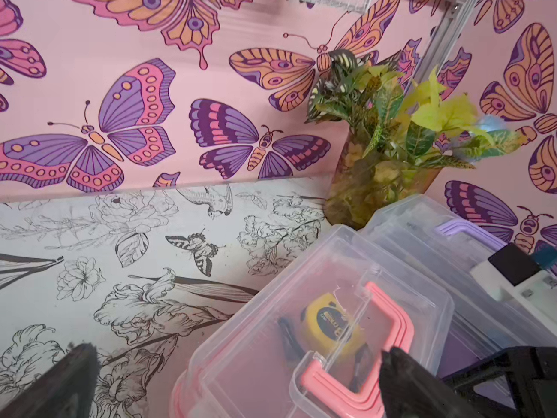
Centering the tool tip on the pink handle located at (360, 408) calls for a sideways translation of 8.5 centimetres to the right.
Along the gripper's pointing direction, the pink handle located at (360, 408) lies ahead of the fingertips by 5.6 centimetres.
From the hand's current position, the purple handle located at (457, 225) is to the right.
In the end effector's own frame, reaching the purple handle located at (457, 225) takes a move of 29.5 centimetres to the right, 12.0 centimetres down and 27.0 centimetres forward.
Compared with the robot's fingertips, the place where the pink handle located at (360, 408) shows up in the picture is lower.
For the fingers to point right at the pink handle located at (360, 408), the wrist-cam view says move down.
